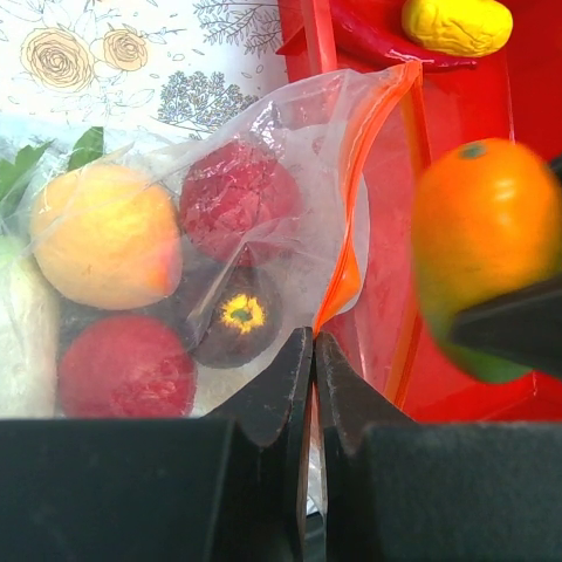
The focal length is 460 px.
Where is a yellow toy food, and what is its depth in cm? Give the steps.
Pixel: (104, 228)
Endpoints: (34, 249), (176, 225)
Size in the image = √((176 − 34)² + (249 − 225)²) = 144 px
Actual size ≈ 7.6 cm
Depth = focal length × actual size / size in the image = 460 × 7.6 / 144 = 24.3 cm
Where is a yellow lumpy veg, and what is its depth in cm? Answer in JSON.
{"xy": [463, 28], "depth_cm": 38.1}
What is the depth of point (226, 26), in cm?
32.4
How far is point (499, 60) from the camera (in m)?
0.459
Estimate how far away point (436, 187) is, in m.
0.159
